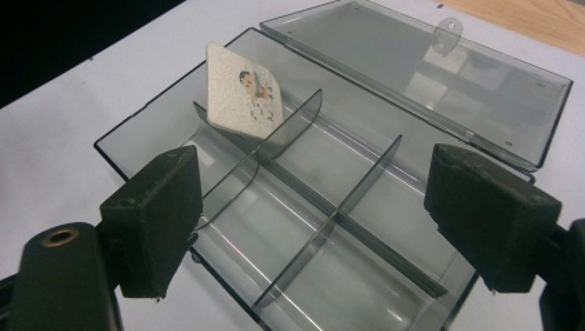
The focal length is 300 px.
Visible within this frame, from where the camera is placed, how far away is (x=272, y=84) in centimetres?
20.9

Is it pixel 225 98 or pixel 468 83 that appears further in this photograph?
pixel 468 83

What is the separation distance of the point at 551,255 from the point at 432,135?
9.8 centimetres

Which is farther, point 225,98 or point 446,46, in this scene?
point 446,46

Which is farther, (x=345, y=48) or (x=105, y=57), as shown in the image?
(x=105, y=57)

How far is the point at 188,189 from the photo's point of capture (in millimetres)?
87

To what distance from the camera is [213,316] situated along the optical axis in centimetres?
15.4

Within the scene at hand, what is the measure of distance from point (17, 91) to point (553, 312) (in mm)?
457

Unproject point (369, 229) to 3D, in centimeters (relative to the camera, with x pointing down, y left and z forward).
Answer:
(3.6, -4.3, 16.8)

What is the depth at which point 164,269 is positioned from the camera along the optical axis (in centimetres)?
7.4

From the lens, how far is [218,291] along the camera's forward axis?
6.31 inches

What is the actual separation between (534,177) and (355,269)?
118 millimetres

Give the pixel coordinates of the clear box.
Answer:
(331,228)

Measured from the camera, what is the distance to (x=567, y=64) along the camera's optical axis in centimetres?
21.8

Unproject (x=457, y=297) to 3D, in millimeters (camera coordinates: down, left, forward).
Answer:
(54, -67, 121)

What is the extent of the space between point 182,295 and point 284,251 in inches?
2.34

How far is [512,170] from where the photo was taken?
0.137 m

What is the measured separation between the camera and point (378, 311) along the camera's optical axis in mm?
148
